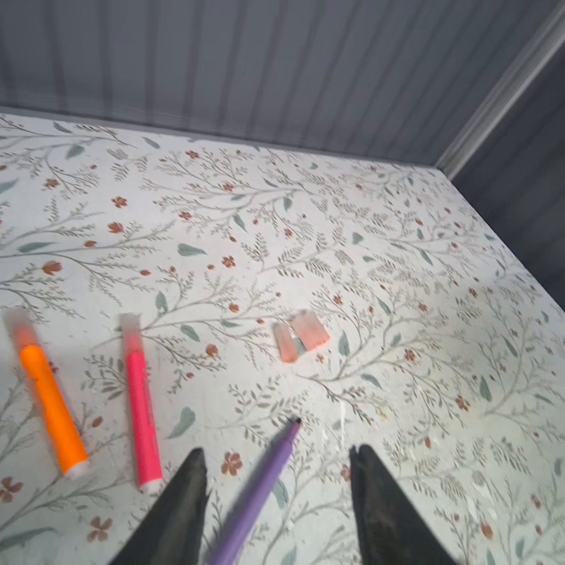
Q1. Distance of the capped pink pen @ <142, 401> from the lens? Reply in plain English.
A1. That's 9.7 inches.

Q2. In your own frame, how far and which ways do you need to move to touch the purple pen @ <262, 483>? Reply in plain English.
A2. Should be 0.4 inches left, 6.0 inches down and 3.7 inches forward.

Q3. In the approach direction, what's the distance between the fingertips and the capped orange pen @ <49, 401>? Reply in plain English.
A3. Approx. 4.2 inches.

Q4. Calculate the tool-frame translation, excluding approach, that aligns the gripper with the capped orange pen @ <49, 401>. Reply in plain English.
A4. The in-plane displacement from the gripper axis to the capped orange pen @ <49, 401> amounts to 6.4 inches left and 3.3 inches down.

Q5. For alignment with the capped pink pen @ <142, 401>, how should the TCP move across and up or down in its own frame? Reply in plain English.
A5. To line the gripper up with the capped pink pen @ <142, 401> in its own frame, it should move 4.1 inches left and 3.9 inches down.

